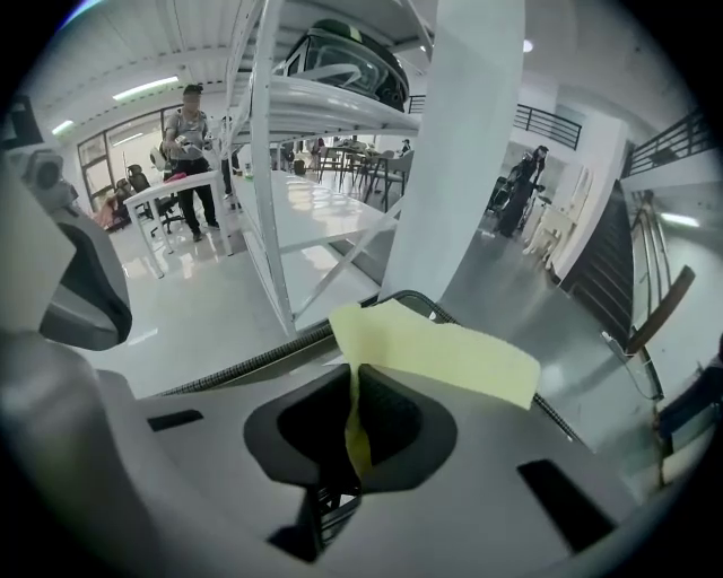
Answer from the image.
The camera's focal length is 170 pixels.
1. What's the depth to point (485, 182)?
around 44.1 cm
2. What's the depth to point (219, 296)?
around 106.9 cm
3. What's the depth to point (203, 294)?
around 105.6 cm
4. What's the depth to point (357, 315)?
around 12.7 cm
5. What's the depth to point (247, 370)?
around 16.9 cm
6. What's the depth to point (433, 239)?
around 53.5 cm
